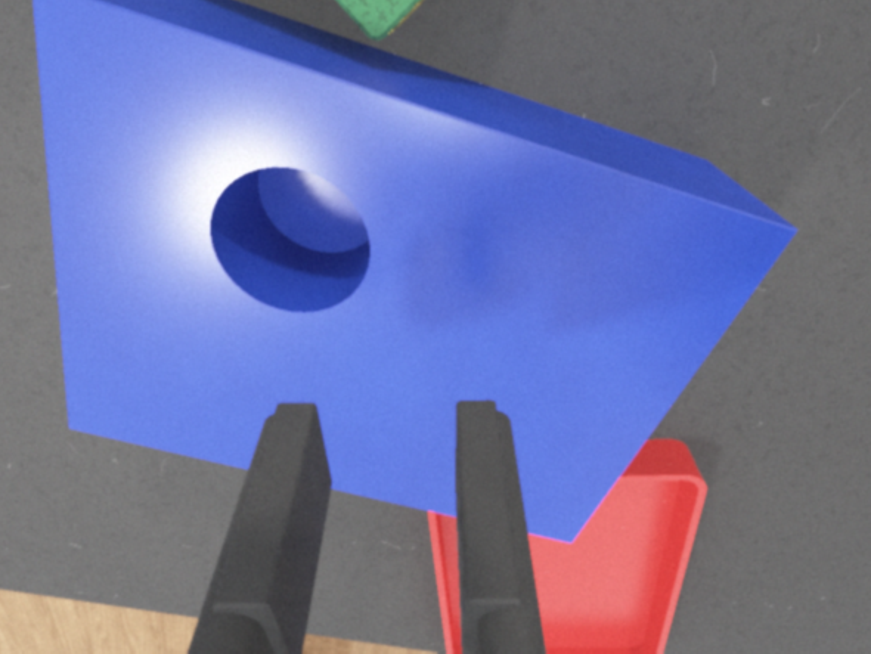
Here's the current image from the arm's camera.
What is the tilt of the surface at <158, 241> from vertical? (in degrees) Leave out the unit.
90

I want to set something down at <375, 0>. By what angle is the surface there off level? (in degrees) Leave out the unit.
0

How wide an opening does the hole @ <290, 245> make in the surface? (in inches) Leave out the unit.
1.6

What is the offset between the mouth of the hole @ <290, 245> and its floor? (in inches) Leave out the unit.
1.5

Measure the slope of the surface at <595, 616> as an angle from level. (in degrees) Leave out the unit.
0

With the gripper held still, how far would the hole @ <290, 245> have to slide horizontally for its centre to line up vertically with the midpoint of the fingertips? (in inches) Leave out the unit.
1.5

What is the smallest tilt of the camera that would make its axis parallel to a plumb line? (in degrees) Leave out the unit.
34

